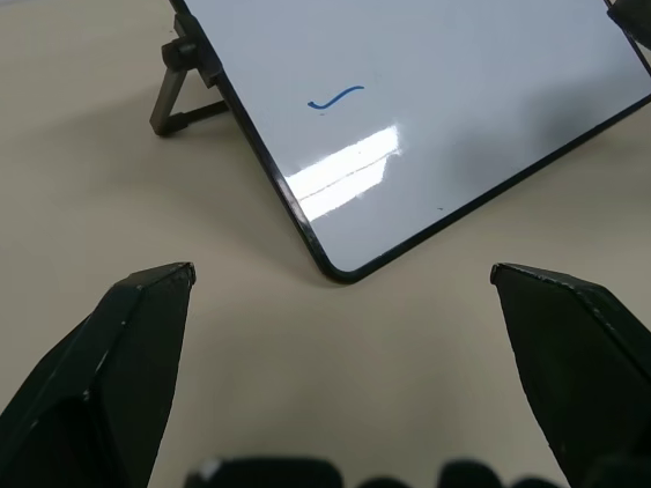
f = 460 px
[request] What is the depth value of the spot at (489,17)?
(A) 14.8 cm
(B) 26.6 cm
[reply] (B) 26.6 cm
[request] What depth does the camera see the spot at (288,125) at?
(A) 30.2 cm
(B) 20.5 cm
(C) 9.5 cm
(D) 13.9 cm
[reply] (B) 20.5 cm
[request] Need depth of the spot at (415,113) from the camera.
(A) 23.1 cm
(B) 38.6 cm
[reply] (A) 23.1 cm
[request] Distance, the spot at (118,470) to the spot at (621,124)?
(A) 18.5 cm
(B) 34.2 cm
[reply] (B) 34.2 cm
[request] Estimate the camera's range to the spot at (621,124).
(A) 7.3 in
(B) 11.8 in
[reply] (B) 11.8 in
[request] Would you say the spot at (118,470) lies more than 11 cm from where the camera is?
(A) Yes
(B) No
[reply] (B) No
